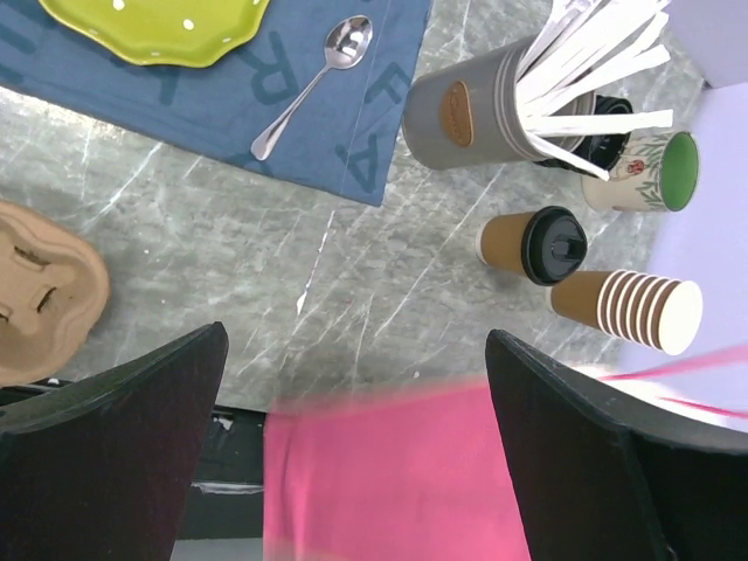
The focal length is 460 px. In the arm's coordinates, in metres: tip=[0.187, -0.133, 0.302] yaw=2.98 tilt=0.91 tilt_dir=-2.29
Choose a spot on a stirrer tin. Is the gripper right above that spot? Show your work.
Stirrer tin: at (468, 105)
Going straight down, the gripper lands at: (174, 258)
Gap right in the image ≈ 0.227 m
Gap up in the image ≈ 0.136 m
Image right, in the arm's axes = (cos(yaw), sin(yaw)) = (cos(2.98), sin(2.98)) = (-0.987, 0.161)
Image up, in the arm's axes = (-sin(yaw), cos(yaw)) = (-0.161, -0.987)
Move = gap right × image right + gap up × image up = 0.227 × (-0.987, 0.161) + 0.136 × (-0.161, -0.987) = (-0.246, -0.098) m
New position = tip + move = (0.187, -0.133) + (-0.246, -0.098) = (-0.059, -0.231) m
Length of the move = √((-0.246)² + (-0.098)²) = 0.265 m
Lined up (within 0.02 m)? 0.265 ≥ 0.02, so no
